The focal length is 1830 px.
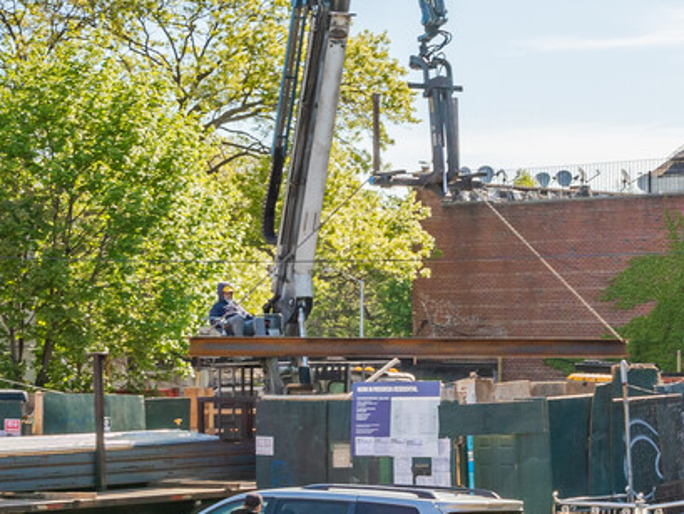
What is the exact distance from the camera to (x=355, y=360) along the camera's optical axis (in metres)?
30.3

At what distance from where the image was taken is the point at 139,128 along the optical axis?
143ft

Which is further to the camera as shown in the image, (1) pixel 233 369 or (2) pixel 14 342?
(2) pixel 14 342

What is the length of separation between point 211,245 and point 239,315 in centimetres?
1531

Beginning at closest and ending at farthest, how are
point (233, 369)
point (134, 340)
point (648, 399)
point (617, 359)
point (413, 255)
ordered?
point (648, 399), point (617, 359), point (233, 369), point (134, 340), point (413, 255)

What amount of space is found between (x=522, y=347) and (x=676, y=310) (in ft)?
84.4

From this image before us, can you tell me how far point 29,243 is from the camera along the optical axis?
43467 mm

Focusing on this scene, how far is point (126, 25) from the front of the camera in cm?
5276

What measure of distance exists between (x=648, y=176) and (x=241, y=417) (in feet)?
117

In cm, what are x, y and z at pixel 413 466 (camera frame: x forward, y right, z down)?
(2124, 83, 241)

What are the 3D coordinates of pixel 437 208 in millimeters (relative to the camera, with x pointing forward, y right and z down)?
(57789, 3011, -1540)

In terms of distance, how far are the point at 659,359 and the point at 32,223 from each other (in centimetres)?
1801

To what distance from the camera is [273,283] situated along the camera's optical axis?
3020 cm

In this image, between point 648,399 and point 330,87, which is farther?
point 330,87

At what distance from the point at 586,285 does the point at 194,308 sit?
14.0 m

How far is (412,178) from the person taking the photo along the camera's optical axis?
97.3 ft

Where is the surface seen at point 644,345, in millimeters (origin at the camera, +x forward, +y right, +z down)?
(51189, 8420, 2453)

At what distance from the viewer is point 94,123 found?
141 feet

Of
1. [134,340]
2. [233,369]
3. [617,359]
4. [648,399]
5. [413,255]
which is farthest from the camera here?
[413,255]

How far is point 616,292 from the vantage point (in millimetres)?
51786

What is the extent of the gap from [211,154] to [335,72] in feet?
68.1

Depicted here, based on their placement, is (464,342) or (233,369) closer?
(464,342)

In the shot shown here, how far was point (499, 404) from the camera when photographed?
20717mm
